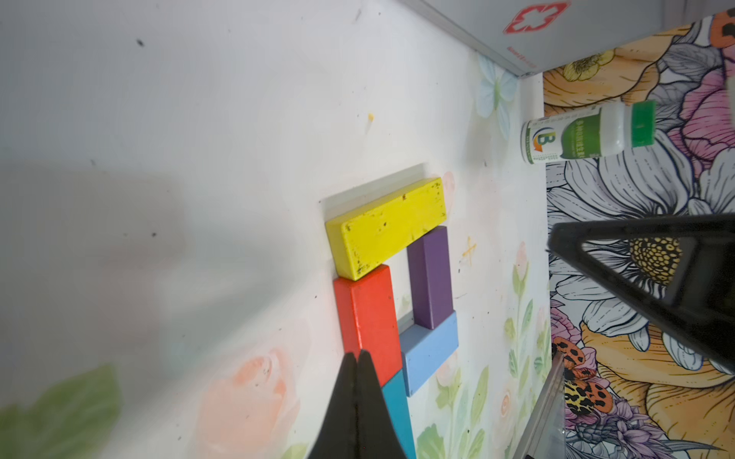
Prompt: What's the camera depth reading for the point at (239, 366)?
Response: approximately 4.2 inches

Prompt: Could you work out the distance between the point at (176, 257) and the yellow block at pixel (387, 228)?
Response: approximately 3.7 inches

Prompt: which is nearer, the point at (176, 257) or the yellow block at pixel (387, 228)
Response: the point at (176, 257)

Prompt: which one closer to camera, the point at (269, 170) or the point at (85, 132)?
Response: the point at (85, 132)

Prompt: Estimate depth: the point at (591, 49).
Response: approximately 9.6 inches

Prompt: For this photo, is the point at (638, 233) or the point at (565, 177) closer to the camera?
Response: the point at (638, 233)

